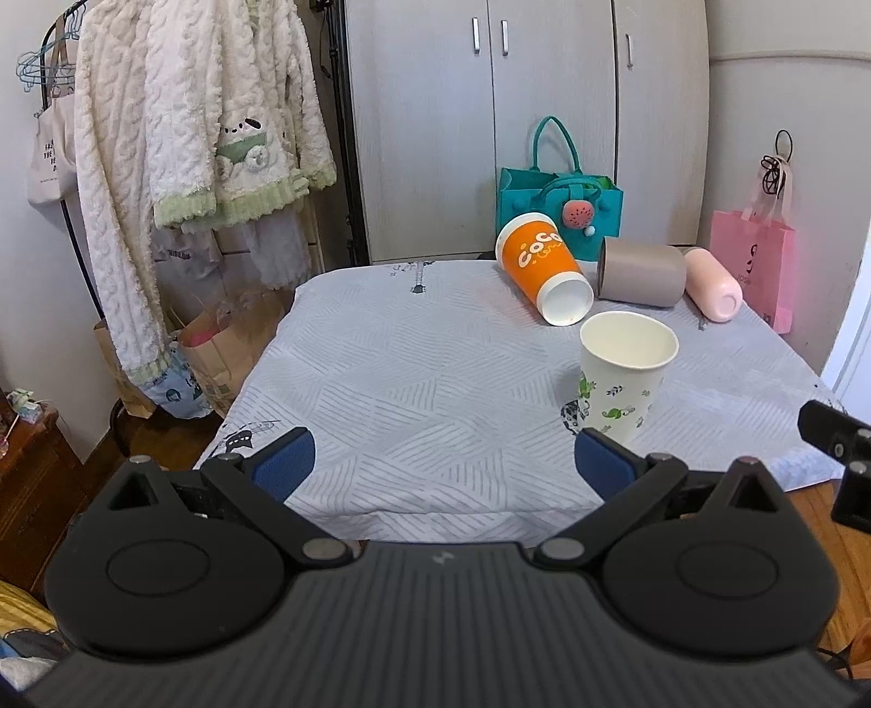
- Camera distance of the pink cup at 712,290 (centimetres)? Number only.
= 39.5
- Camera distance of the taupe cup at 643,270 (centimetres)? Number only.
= 41.7
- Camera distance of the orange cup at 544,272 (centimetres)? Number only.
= 40.6
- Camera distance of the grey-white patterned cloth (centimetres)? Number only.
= 35.8
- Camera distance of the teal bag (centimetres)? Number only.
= 85.3
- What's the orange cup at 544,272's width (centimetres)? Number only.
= 7.1
